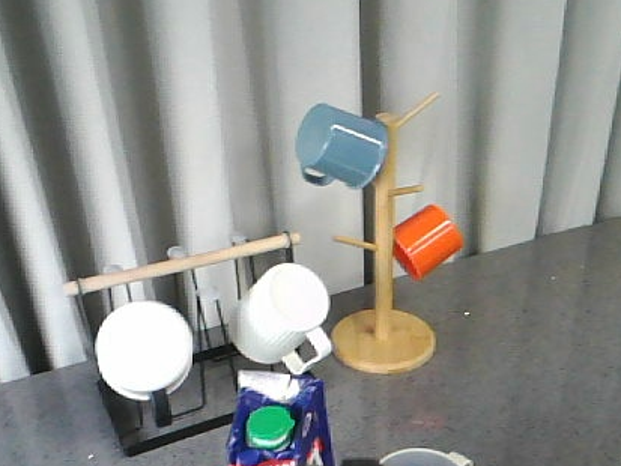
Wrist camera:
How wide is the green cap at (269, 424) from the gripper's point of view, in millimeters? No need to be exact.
32
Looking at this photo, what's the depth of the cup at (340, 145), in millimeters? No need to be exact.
743
